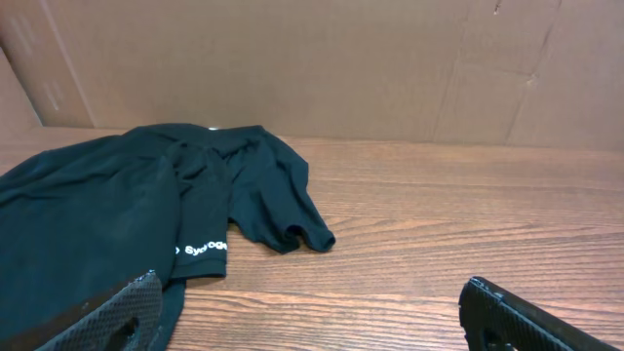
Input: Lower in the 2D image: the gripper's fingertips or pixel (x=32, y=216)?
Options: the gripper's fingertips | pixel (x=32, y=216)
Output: the gripper's fingertips
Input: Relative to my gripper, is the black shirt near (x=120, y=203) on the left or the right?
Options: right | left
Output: left
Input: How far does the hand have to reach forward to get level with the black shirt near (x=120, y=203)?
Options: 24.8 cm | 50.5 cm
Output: 24.8 cm
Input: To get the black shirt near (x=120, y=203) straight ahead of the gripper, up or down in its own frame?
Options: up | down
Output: down
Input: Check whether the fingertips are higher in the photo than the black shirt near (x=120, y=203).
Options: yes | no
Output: no
